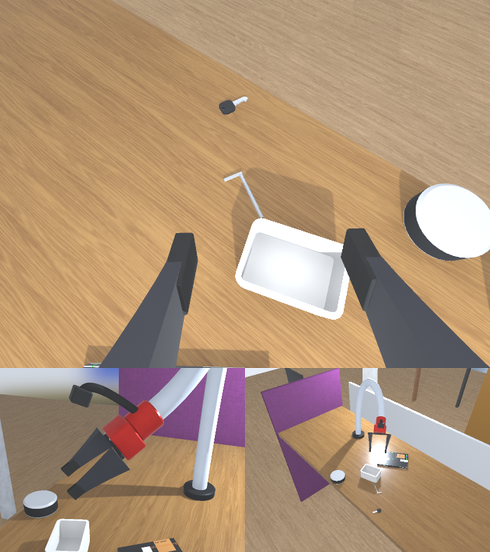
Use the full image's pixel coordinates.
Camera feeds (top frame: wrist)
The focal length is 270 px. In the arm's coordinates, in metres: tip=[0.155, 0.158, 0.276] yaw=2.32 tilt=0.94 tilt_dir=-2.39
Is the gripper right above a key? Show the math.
Key: at (230, 105)
Where the gripper would land if it went straight down: (258, 273)
Gap right in the picture: about -0.031 m
Gap up in the picture: about 0.238 m
Picture right, in the arm's axes = (cos(yaw), sin(yaw)) = (cos(2.32), sin(2.32)) = (-0.681, 0.732)
Picture up, in the arm's axes = (-sin(yaw), cos(yaw)) = (-0.732, -0.681)
Move = gap right * picture right + gap up * picture up = -0.031 * (-0.681, 0.732) + 0.238 * (-0.732, -0.681) = (-0.153, -0.185) m
Goal = tip + move = (0.155, 0.158) + (-0.153, -0.185) = (0.002, -0.027) m
Distance to move = sqrt((-0.153)^2 + (-0.185)^2) = 0.240 m
Lined up (within 0.02 m)? 0.240 >= 0.02, so no
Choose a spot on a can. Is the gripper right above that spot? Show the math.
Can: at (448, 222)
Where the gripper would land if it went straight down: (258, 273)
Gap right in the picture: about 0.209 m
Gap up in the picture: about 0.047 m
Picture right, in the arm's axes = (cos(yaw), sin(yaw)) = (cos(2.32), sin(2.32)) = (-0.681, 0.732)
Picture up, in the arm's axes = (-sin(yaw), cos(yaw)) = (-0.732, -0.681)
Move = gap right * picture right + gap up * picture up = 0.209 * (-0.681, 0.732) + 0.047 * (-0.732, -0.681) = (-0.177, 0.121) m
Goal = tip + move = (0.155, 0.158) + (-0.177, 0.121) = (-0.022, 0.279) m
Distance to move = sqrt((-0.177)^2 + 0.121^2) = 0.214 m
Lined up (within 0.02 m)? 0.214 >= 0.02, so no
